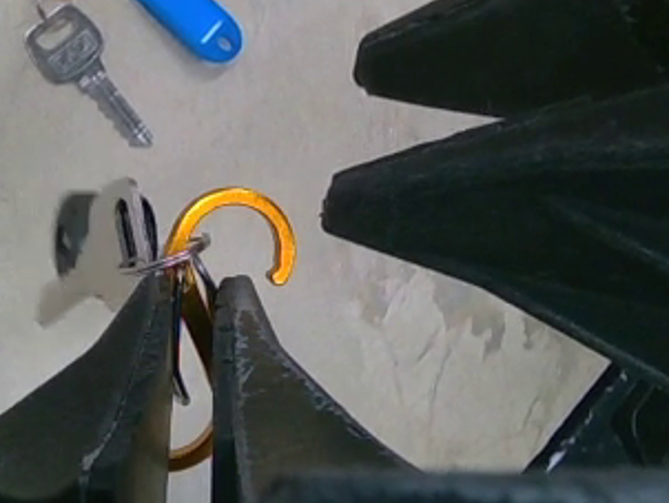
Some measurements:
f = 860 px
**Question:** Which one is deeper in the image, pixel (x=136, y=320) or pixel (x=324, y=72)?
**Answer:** Pixel (x=324, y=72).

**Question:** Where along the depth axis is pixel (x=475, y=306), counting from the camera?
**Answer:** 38.0 cm.

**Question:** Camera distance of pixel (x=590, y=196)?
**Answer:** 12.5 cm.

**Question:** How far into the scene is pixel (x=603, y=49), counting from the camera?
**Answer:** 15.3 cm.

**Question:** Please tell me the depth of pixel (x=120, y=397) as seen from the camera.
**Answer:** 9.1 cm.

